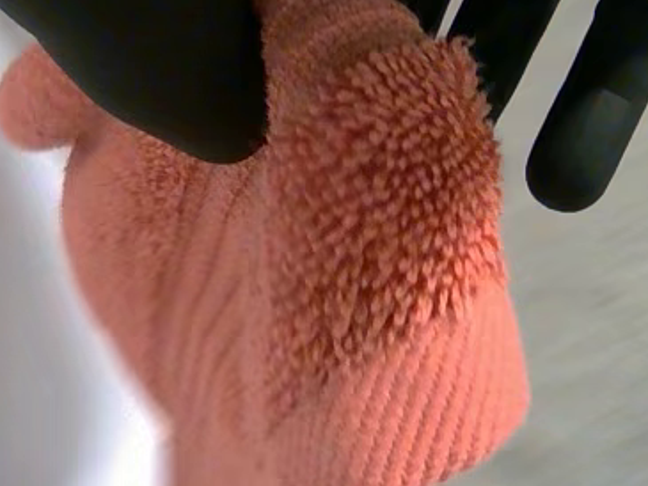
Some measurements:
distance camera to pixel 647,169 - 0.537 m
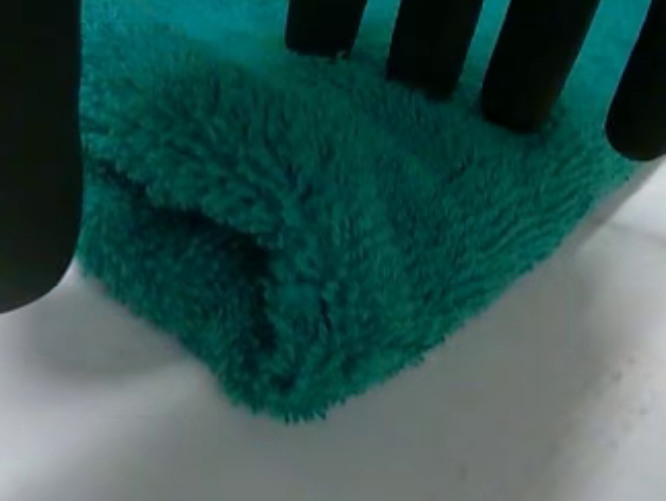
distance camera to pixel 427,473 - 0.126 m
